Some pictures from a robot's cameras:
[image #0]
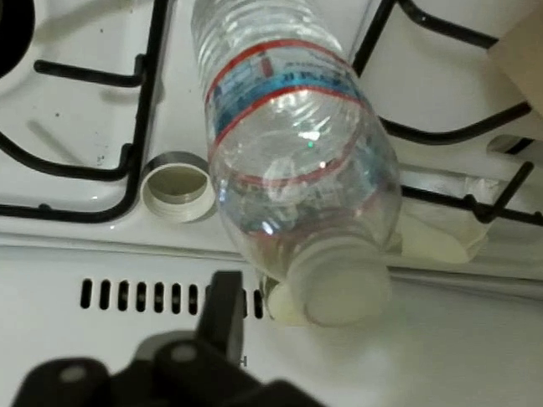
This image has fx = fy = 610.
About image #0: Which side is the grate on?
left
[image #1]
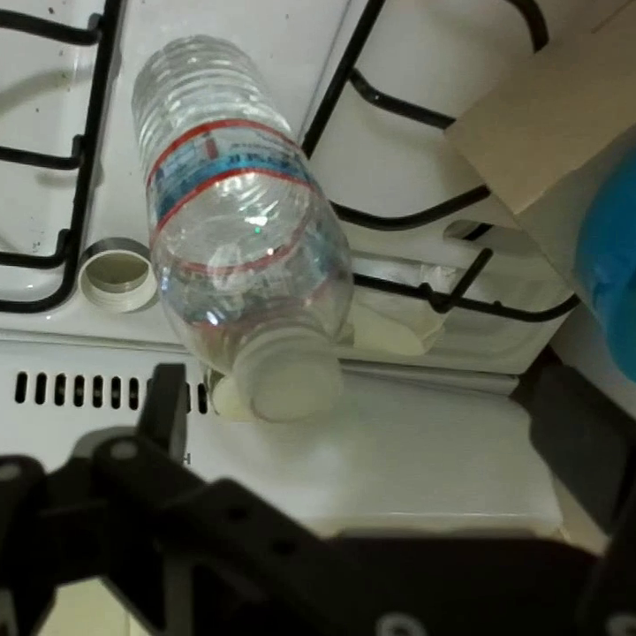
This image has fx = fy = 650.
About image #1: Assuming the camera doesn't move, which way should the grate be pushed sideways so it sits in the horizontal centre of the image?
right
